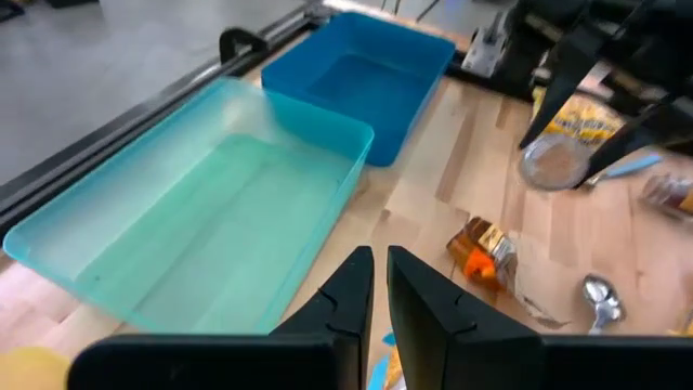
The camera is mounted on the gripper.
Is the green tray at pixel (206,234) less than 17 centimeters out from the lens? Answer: No.
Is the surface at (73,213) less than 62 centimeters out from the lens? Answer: Yes.
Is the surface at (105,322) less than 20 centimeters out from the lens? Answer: No.
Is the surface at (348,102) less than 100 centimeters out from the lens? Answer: Yes.
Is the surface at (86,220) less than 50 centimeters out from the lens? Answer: Yes.
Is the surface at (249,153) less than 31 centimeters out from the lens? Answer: No.
